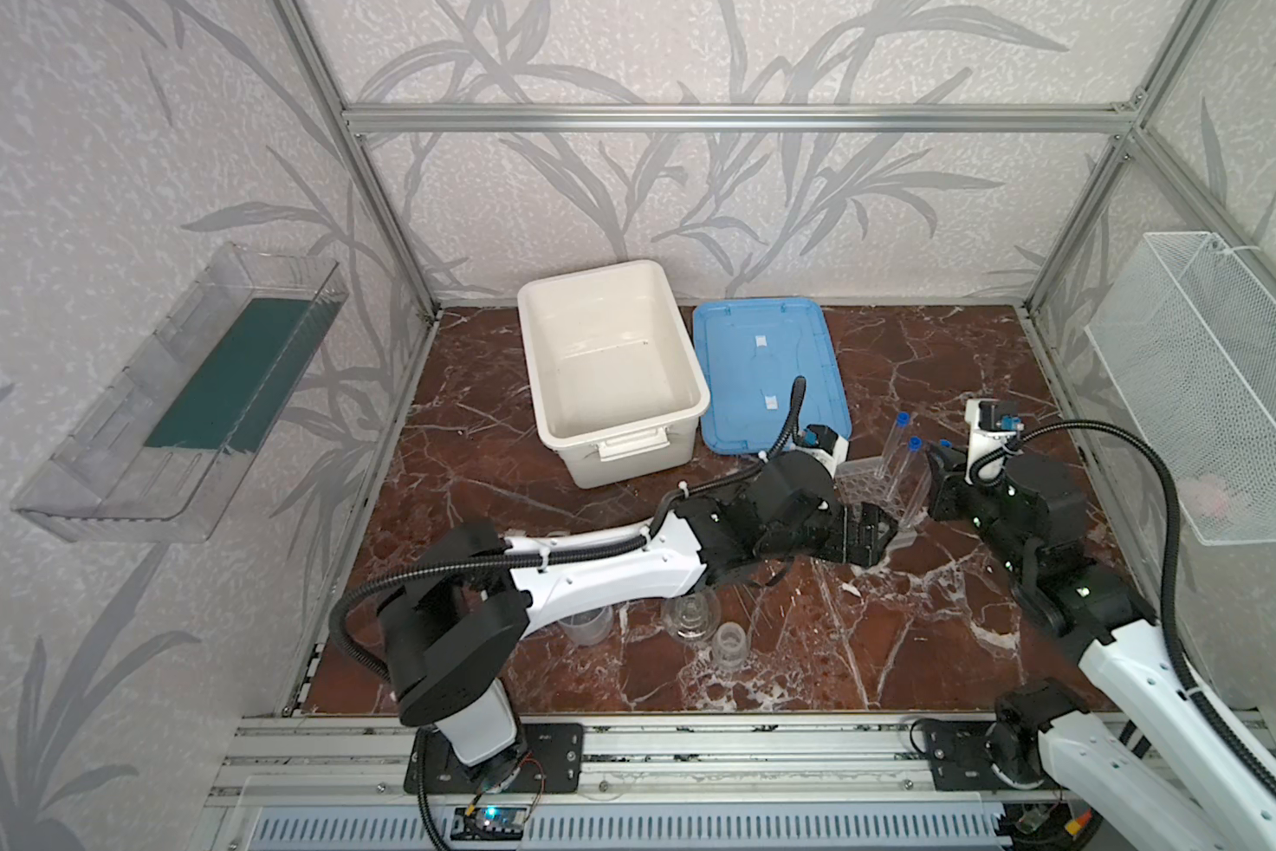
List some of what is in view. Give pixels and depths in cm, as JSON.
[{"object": "white plastic storage bin", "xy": [616, 382], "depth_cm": 111.4}, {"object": "small clear glass beaker", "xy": [730, 655], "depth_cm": 82.4}, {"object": "white wire mesh basket", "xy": [1251, 425], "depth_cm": 64.5}]
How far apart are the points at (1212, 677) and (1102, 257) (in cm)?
64.8
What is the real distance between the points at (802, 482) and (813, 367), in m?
0.55
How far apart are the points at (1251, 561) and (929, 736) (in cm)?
46.0
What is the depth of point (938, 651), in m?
0.83
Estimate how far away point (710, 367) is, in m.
1.13
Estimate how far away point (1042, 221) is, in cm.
114.7
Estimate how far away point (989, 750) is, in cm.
74.5
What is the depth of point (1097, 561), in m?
0.59
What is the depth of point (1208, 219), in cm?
82.1
